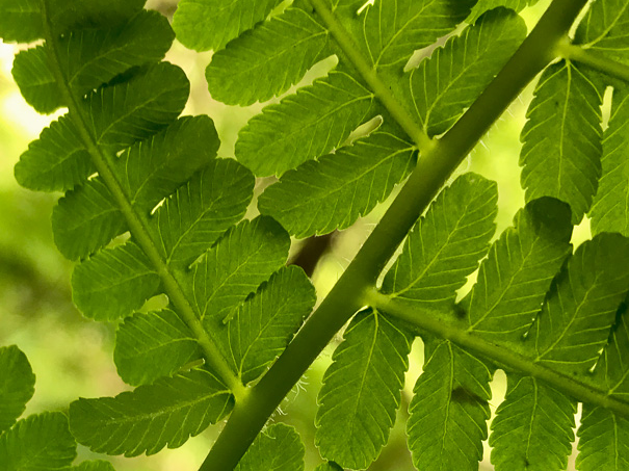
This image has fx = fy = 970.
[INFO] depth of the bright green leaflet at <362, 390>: 9.4 centimeters.
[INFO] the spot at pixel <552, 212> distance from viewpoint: 9.0 centimeters.
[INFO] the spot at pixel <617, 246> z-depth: 8.9 centimeters.
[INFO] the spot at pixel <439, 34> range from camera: 9.4 centimeters.
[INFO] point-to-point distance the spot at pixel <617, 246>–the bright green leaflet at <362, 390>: 2.8 centimeters.
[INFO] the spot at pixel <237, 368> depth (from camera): 9.8 centimeters.
